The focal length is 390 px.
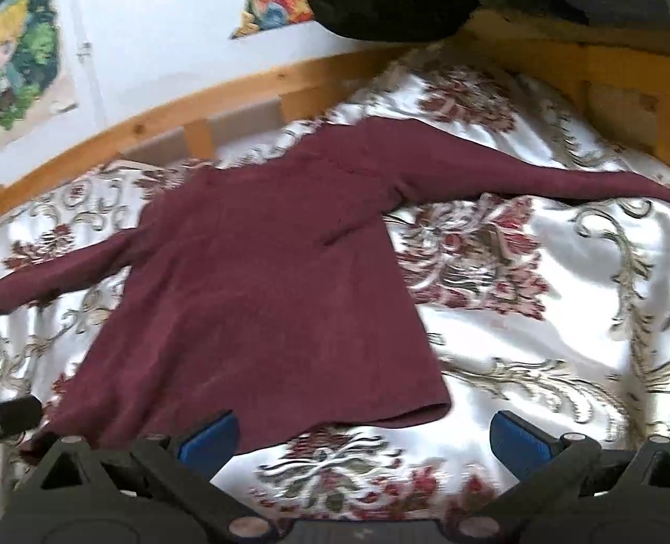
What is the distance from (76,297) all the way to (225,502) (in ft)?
1.790

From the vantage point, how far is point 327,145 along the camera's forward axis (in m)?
0.548

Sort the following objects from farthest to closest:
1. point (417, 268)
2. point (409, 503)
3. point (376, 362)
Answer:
point (417, 268) → point (376, 362) → point (409, 503)

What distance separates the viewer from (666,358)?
0.149 metres

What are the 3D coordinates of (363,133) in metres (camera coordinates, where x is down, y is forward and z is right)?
(-0.201, 0.540, 0.038)

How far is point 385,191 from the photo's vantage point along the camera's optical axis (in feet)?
1.468

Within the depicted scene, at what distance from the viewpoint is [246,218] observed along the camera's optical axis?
1.619 feet

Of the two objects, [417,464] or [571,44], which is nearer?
[417,464]

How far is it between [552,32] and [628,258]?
40.4 centimetres

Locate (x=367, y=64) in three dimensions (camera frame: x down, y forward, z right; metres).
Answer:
(-0.405, 0.683, 0.054)

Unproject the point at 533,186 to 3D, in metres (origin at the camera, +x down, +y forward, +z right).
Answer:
(-0.085, 0.330, 0.183)

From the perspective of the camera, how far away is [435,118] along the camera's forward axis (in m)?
0.499

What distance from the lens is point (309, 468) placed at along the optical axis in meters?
0.186

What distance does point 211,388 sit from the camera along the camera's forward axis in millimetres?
243

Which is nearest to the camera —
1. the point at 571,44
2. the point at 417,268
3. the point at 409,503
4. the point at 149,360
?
the point at 409,503

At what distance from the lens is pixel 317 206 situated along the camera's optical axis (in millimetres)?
474

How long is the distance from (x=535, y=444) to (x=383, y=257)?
0.283m

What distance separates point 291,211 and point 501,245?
10.48 inches

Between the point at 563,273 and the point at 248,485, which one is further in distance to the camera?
the point at 563,273

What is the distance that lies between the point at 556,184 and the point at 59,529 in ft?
1.280

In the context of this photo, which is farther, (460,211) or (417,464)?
(460,211)

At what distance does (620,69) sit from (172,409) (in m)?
0.584

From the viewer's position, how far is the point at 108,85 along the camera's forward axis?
655 mm
